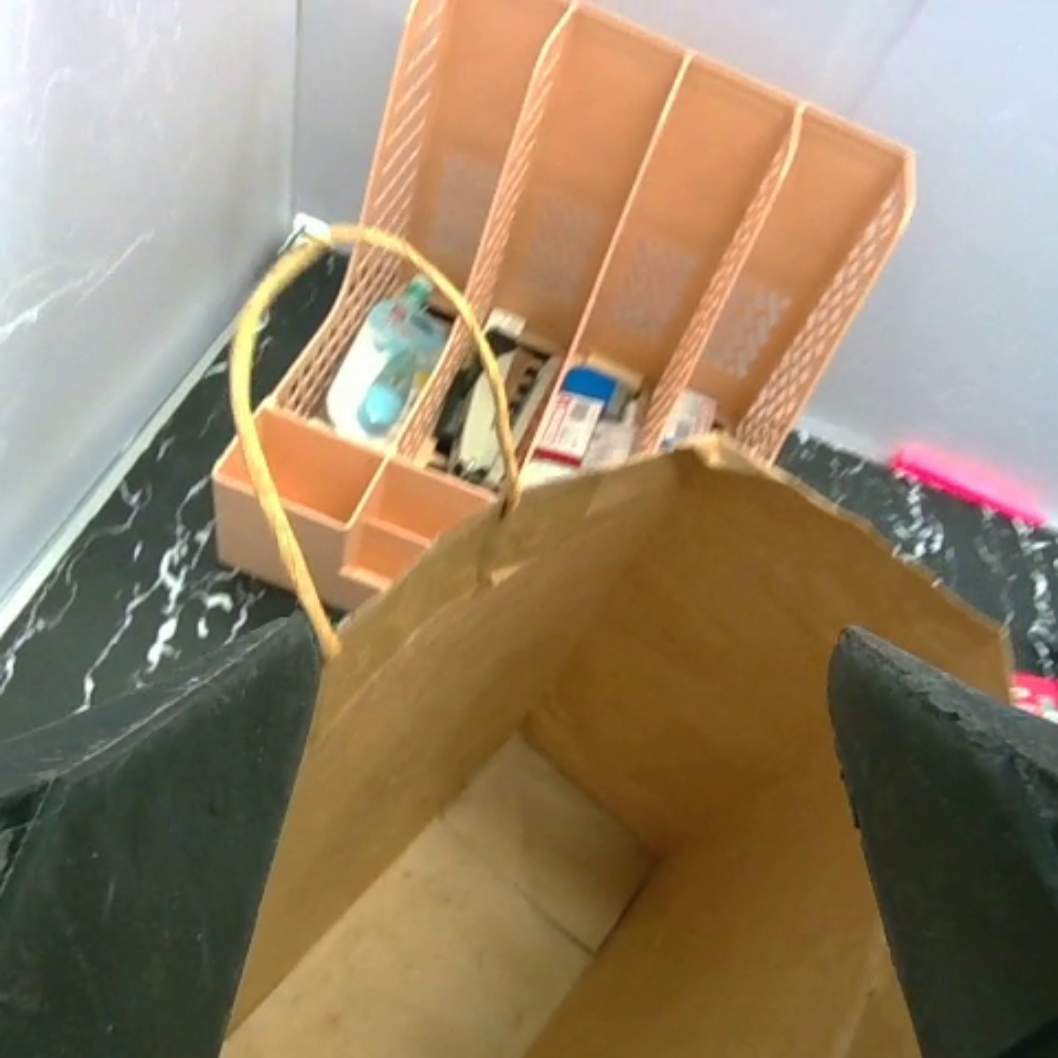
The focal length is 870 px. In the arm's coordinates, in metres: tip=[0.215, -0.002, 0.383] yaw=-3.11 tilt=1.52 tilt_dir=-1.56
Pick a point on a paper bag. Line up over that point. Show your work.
Paper bag: at (728, 640)
Going straight down, the gripper lands at: (363, 990)
Offset right in the picture: about 0.119 m
Offset up in the picture: about 0.113 m
Picture right, in the arm's axes = (cos(yaw), sin(yaw)) = (cos(-3.11), sin(-3.11)) = (-1.000, -0.032)
Picture up, in the arm's axes = (-sin(yaw), cos(yaw)) = (0.032, -1.000)
Move = offset right * picture right + offset up * picture up = 0.119 * (-1.000, -0.032) + 0.113 * (0.032, -1.000) = (-0.115, -0.117) m
Target = tip + move = (0.215, -0.002) + (-0.115, -0.117) = (0.100, -0.119) m
Distance to move = sqrt((-0.115)^2 + (-0.117)^2) = 0.164 m
Lined up to begin with (within 0.02 m)? 0.164 >= 0.02, so no
